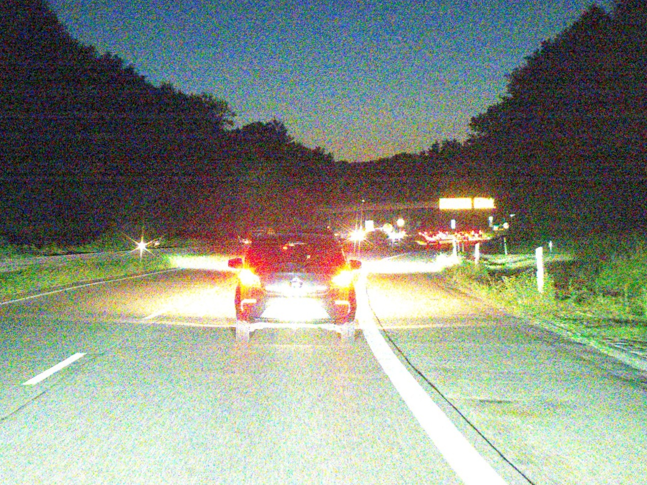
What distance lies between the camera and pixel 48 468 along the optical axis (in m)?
10.5

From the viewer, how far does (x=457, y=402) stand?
15283mm

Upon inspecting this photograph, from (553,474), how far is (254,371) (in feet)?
25.0

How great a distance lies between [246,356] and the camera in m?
20.0

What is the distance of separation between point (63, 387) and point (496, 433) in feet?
15.5

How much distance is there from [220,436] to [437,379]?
5.28m

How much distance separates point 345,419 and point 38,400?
2863mm

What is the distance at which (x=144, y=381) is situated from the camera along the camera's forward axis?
16656 mm

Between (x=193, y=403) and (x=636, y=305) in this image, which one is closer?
(x=193, y=403)

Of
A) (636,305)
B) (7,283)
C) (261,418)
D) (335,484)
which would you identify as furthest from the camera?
(7,283)

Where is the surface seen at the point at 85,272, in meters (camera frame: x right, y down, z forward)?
(-6.49, 0.81, 45.52)

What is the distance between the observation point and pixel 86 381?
16.4m

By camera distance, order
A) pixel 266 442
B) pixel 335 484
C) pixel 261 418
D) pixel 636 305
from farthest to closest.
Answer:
pixel 636 305 > pixel 261 418 > pixel 266 442 > pixel 335 484

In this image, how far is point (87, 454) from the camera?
11.3m

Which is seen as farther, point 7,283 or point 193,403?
point 7,283

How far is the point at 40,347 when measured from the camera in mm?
21034

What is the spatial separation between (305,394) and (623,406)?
9.53 feet

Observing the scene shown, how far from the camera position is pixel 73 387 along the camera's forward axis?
1592cm

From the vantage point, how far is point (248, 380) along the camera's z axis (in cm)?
1697

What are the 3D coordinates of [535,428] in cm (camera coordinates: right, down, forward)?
(169, 148, 1341)

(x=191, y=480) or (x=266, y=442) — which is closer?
(x=191, y=480)

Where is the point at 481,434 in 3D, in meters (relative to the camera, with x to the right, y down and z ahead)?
(1.21, 1.47, 12.90)

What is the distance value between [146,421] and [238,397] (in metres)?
2.16
